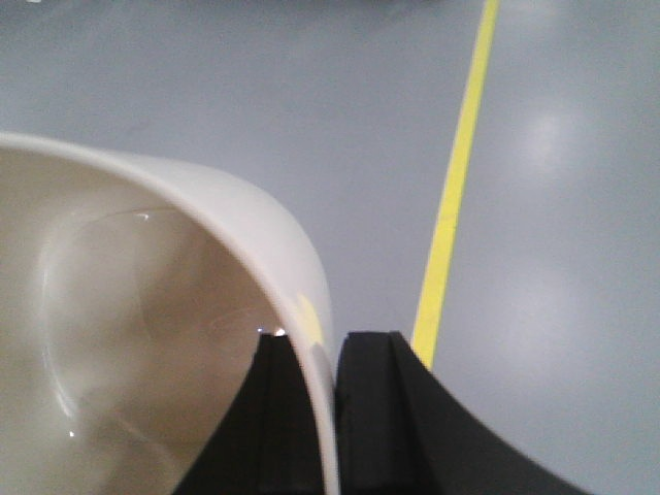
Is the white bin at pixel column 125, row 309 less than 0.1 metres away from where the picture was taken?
no
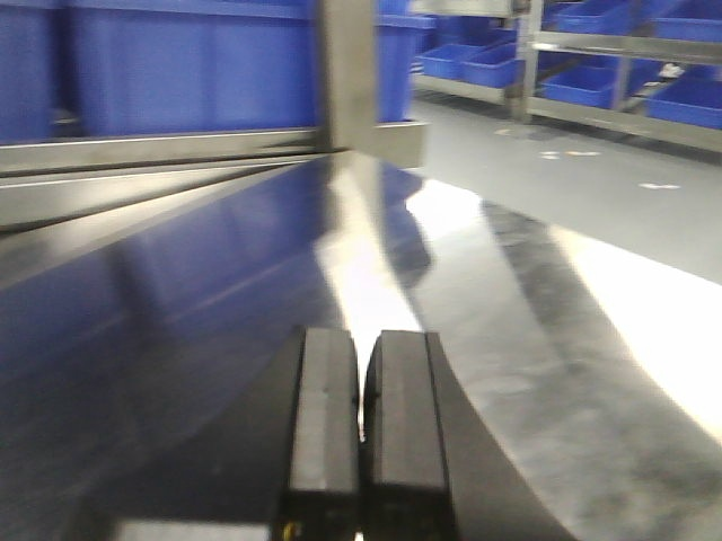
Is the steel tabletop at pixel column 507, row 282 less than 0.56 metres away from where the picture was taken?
yes
